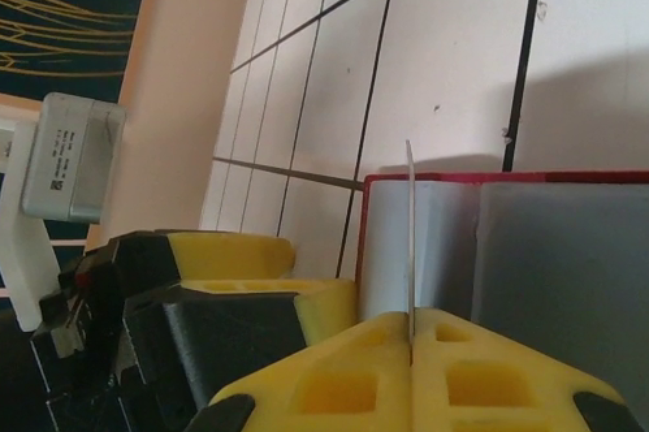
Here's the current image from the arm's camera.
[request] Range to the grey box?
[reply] 0.168 metres
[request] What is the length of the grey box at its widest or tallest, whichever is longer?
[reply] 0.041 metres
